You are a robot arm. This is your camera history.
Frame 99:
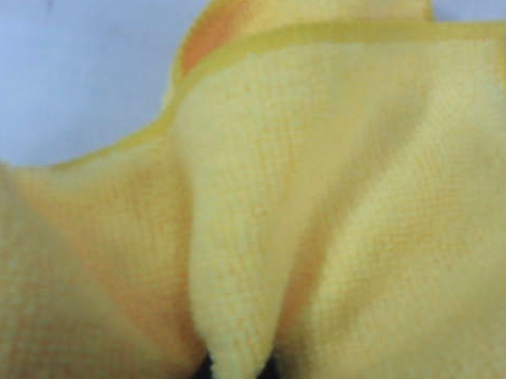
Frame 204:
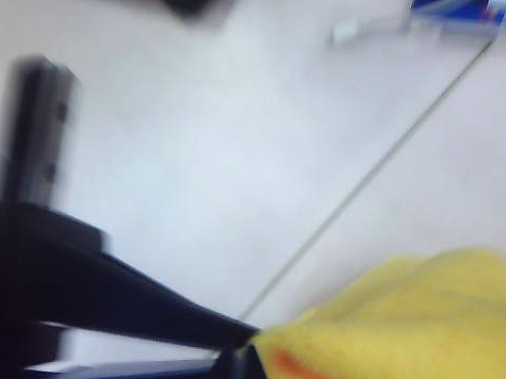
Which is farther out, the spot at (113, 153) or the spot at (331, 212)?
the spot at (113, 153)

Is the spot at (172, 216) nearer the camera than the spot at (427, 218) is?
nope

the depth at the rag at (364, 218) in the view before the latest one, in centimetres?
11.8 centimetres

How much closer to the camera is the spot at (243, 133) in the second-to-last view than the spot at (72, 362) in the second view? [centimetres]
31.0 centimetres

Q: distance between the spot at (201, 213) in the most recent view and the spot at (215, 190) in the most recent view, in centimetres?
2.2 centimetres

